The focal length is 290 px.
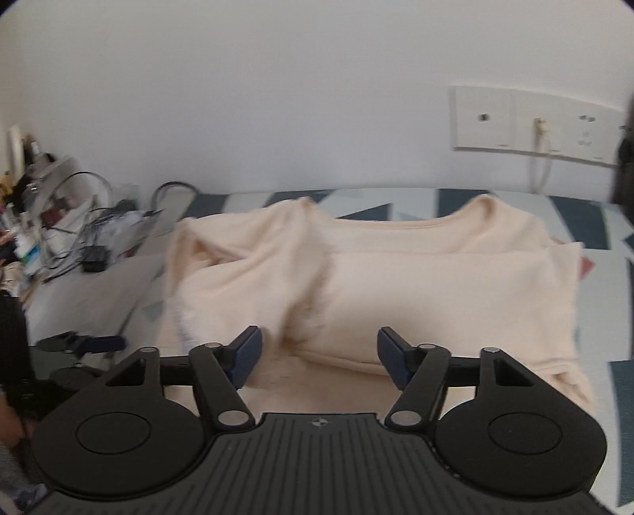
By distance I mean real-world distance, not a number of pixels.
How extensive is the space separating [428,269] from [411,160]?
199mm

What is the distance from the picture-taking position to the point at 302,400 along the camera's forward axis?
0.215 m

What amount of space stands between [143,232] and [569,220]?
72.2 cm

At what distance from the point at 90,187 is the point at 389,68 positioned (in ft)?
2.642

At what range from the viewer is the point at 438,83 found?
307 mm

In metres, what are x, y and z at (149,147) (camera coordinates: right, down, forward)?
(-0.352, -0.241, 0.510)

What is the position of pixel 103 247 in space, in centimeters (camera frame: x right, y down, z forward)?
(-46.8, -3.4, 52.1)

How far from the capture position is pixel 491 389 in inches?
2.43

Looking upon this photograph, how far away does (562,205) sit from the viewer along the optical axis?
312 mm

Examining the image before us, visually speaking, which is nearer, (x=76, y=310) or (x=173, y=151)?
(x=76, y=310)

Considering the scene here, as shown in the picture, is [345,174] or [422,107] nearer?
[422,107]

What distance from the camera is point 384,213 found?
0.377 metres

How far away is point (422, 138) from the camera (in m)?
0.366

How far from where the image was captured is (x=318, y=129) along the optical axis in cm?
40.5

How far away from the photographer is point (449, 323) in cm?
22.8

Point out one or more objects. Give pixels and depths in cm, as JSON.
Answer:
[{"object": "sweatshirt", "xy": [416, 293], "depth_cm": 25.6}, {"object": "wall socket panel", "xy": [531, 119], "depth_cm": 28.3}]

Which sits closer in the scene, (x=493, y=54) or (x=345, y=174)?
(x=493, y=54)

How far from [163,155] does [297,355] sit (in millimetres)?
501
